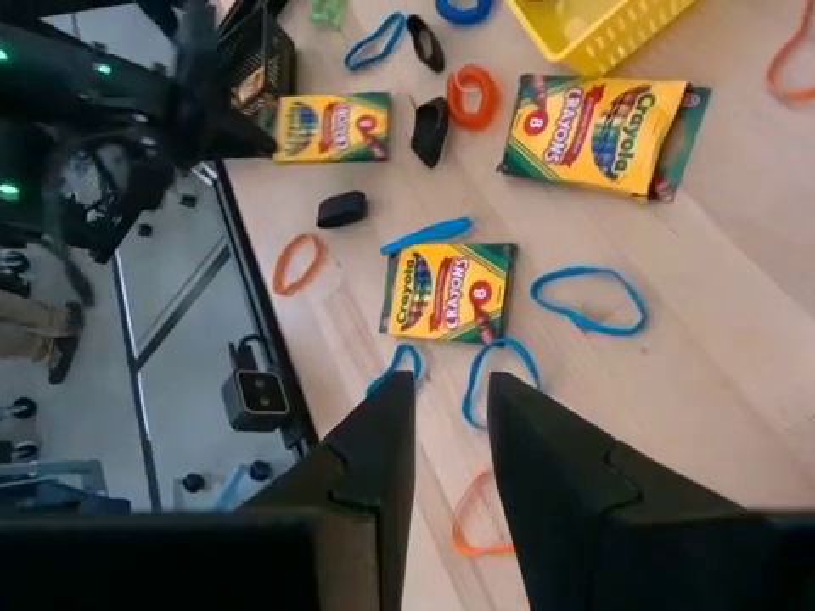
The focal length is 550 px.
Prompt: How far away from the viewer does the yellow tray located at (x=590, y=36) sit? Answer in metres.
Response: Looks like 0.313 m.

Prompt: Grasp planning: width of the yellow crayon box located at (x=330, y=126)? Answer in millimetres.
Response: Around 62 mm across.

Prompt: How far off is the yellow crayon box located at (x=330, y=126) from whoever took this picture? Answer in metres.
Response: That's 0.501 m.

